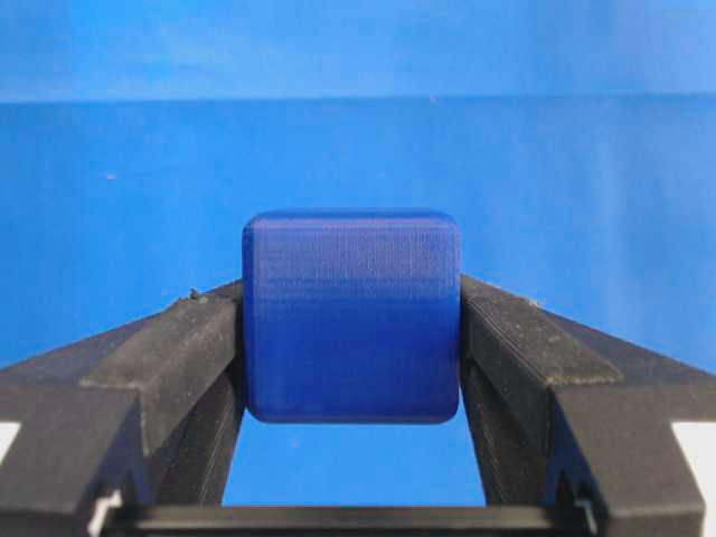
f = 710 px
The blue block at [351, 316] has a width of 4.2 centimetres.
